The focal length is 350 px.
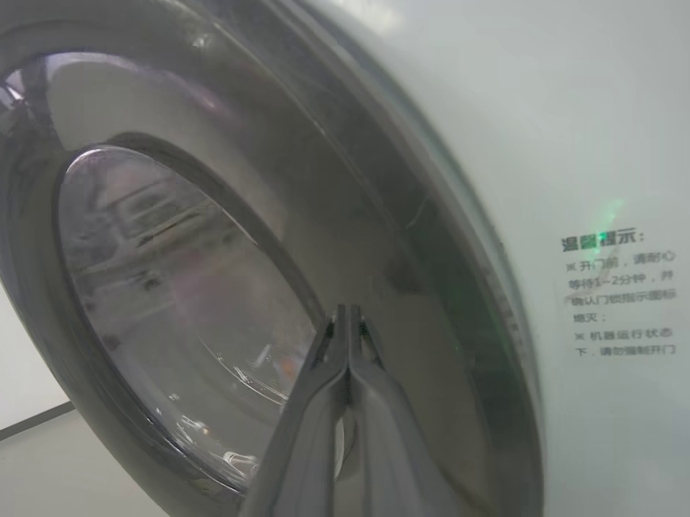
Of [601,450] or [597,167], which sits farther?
[601,450]

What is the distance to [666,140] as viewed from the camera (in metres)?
0.105

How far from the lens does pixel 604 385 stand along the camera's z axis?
0.142 meters

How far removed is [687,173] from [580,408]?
10.3 centimetres

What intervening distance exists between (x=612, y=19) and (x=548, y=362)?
0.125m

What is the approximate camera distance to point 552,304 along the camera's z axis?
14.4 cm

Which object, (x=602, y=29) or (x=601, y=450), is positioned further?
(x=601, y=450)

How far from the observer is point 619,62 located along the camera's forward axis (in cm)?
10.4

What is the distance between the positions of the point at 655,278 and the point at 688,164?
3.7 cm

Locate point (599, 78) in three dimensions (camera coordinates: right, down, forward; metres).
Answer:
(0.075, -0.053, 0.108)

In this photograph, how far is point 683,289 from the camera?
0.378 ft

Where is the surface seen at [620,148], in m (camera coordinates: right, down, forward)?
(0.084, -0.034, 0.111)

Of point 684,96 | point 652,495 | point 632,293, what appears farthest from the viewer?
point 652,495

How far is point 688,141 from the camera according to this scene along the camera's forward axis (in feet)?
0.336

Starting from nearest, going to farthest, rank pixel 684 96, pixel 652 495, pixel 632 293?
pixel 684 96 → pixel 632 293 → pixel 652 495

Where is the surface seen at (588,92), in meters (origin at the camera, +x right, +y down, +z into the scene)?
(0.073, -0.050, 0.110)

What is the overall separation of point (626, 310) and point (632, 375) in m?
0.030

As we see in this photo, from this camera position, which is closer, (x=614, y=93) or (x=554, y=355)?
(x=614, y=93)

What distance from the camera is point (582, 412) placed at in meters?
0.152

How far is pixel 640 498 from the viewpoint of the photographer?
15.1cm

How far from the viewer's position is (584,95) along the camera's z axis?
0.111 metres

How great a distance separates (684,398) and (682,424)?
13 mm
